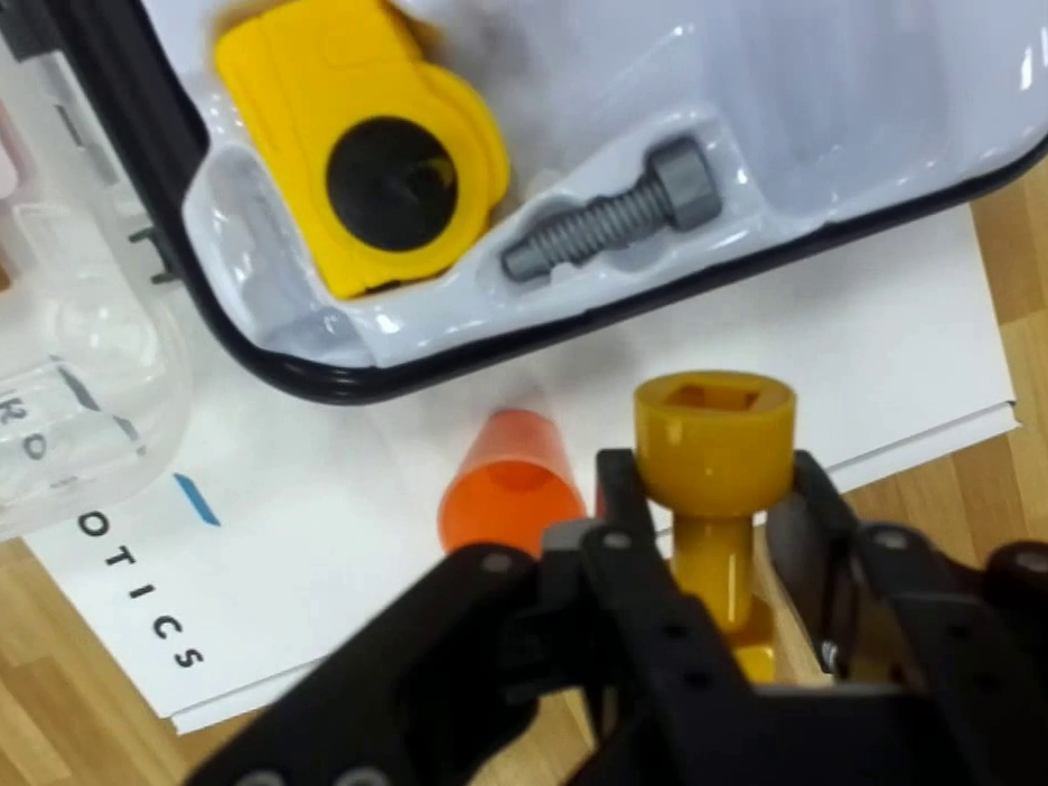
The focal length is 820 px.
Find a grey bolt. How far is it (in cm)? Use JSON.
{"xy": [617, 213], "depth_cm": 19.5}
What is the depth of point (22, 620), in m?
0.43
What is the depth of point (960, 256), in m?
0.25
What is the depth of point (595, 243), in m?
0.20
